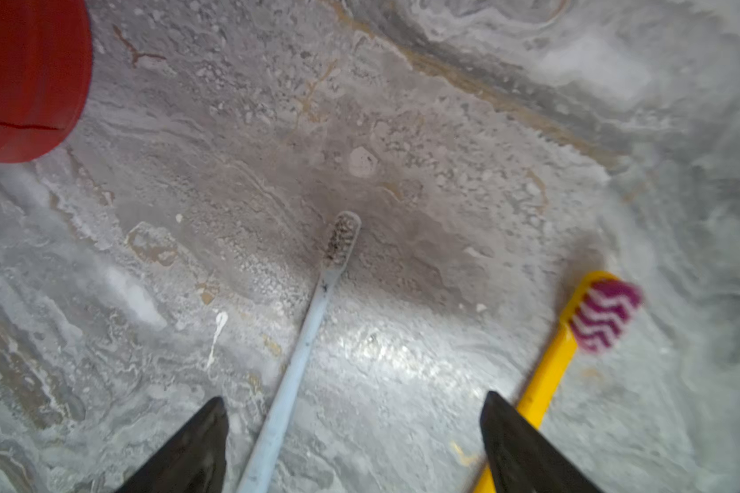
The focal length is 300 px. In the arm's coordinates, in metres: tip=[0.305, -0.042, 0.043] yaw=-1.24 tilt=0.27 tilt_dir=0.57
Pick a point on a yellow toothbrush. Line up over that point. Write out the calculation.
Yellow toothbrush: pixel (596, 315)
Going straight down, the gripper lands at: (359, 348)
Gap right in the picture ≈ 0.080 m
Gap up in the picture ≈ 0.026 m
Picture right, in the arm's axes = (cos(yaw), sin(yaw)) = (cos(-1.24), sin(-1.24)) = (0.325, -0.946)
Picture up, in the arm's axes = (-sin(yaw), cos(yaw)) = (0.946, 0.325)
Move = gap right × picture right + gap up × picture up = 0.080 × (0.325, -0.946) + 0.026 × (0.946, 0.325) = (0.051, -0.067) m
New position = tip + move = (0.305, -0.042) + (0.051, -0.067) = (0.356, -0.109) m
Distance to move = √(0.051² + (-0.067)²) = 0.084 m
Already lined up (within 0.02 m)? 0.084 ≥ 0.02, so no
